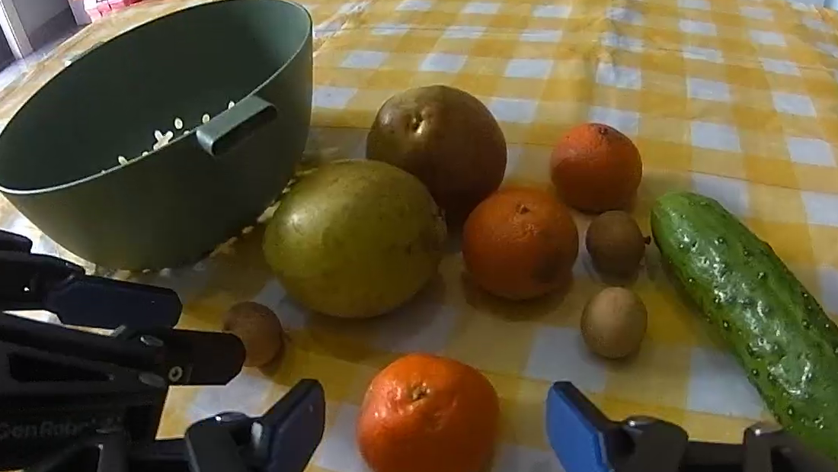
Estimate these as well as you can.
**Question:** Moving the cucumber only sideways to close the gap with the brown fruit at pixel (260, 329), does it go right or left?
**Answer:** left

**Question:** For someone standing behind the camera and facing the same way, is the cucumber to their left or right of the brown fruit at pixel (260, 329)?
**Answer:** right

